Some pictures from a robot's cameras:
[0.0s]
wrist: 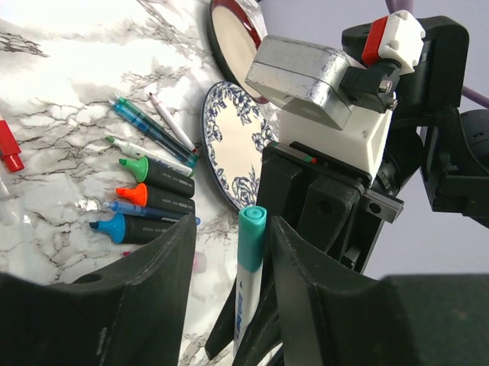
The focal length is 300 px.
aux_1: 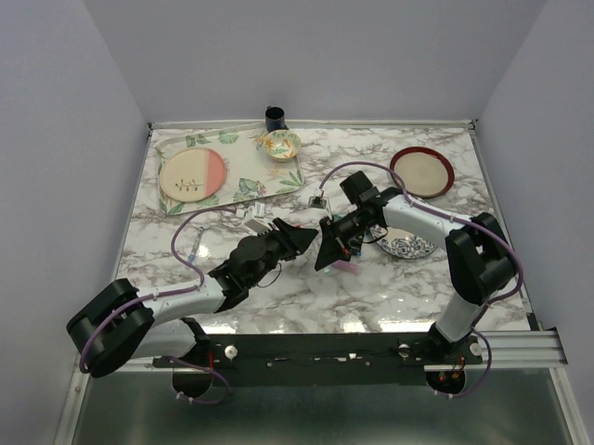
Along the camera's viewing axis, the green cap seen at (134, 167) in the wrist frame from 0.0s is 11 in out.
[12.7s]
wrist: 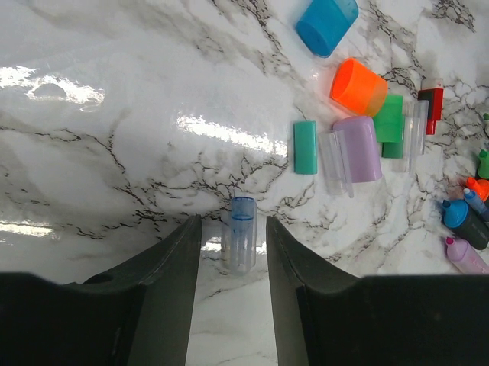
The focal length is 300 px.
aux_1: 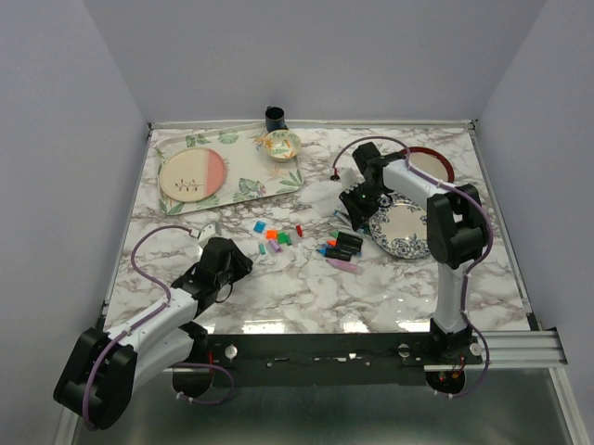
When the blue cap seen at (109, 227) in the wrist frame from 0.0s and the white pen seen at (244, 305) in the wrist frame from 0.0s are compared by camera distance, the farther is the blue cap.
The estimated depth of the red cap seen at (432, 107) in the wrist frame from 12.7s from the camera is 9 in.
